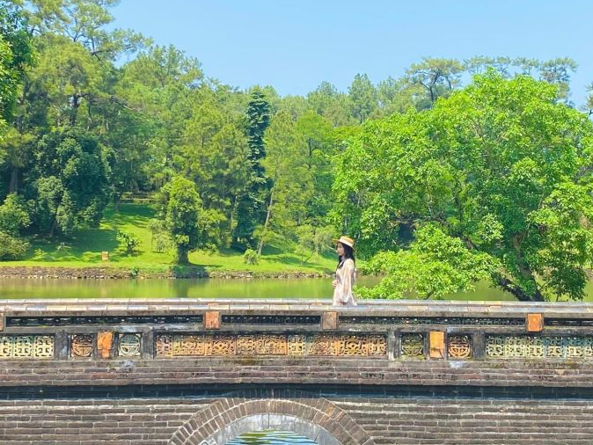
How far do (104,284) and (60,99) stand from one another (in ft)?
64.5

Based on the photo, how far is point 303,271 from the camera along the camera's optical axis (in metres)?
55.2

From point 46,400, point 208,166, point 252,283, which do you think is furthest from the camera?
point 208,166

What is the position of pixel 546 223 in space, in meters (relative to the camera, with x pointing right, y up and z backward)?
(5.64, -0.03, -18.01)

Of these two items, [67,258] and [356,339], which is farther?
[67,258]

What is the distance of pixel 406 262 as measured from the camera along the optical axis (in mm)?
18359

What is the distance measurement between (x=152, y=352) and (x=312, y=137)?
57.2 m

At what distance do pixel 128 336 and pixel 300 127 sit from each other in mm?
57735

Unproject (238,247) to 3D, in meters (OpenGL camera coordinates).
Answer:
(-4.30, -1.87, -59.21)

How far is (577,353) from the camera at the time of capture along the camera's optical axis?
994 centimetres

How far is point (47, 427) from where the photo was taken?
944cm

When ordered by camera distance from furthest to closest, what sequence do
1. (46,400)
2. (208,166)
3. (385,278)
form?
(208,166)
(385,278)
(46,400)

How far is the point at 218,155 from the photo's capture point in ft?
188

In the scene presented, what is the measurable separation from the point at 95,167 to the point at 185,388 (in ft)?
153

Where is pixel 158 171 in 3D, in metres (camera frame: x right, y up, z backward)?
(-11.13, 4.09, -64.02)

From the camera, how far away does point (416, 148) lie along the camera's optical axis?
790 inches

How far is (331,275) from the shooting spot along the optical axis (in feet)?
186

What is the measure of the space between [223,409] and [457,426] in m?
2.85

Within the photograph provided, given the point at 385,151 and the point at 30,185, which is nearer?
the point at 385,151

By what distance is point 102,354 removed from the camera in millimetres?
9515

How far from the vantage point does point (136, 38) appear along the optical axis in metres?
67.2

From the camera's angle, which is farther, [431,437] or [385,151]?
[385,151]

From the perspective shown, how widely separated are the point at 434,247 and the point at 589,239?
3534mm
